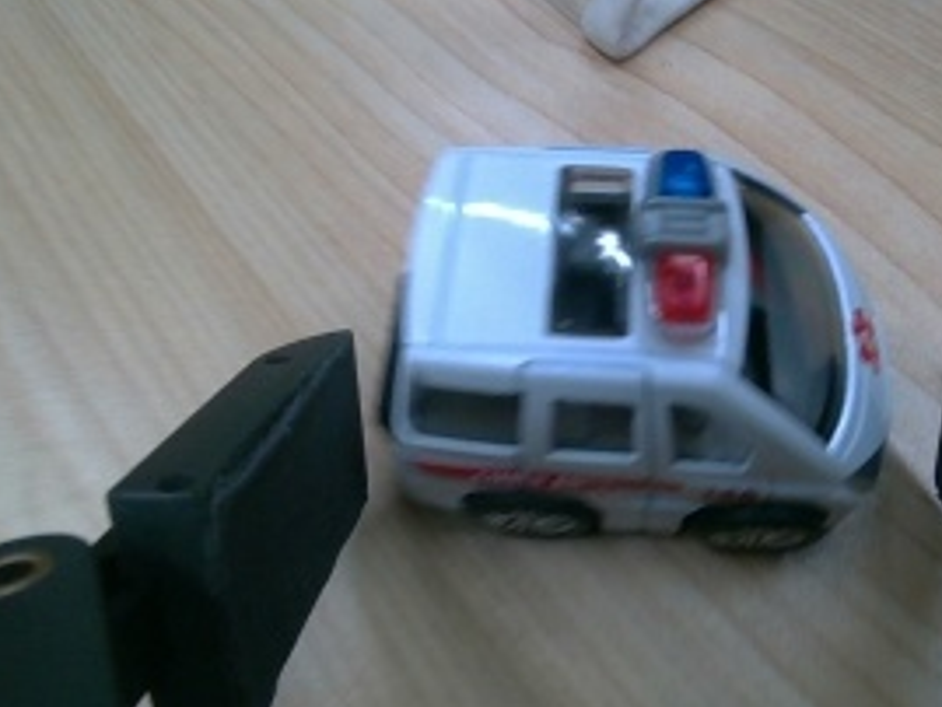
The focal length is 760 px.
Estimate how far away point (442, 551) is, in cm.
10.2
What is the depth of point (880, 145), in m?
0.134
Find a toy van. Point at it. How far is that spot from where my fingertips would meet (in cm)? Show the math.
Where the fingertips would meet: pixel (647, 359), depth ≈ 11.2 cm
Toy van: pixel (635, 355), depth ≈ 7.9 cm
Forward = object depth − fingertip depth = 7.9 − 11.2 = -3.3 cm
Right of the fingertips ≈ -0.4 cm
Down from the fingertips ≈ -0.2 cm
Straight-line distance = √(forward² + right² + down²) = √((-3.3)² + (-0.4)² + (-0.2)²) = 3.3 cm
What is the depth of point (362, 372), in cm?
11.4
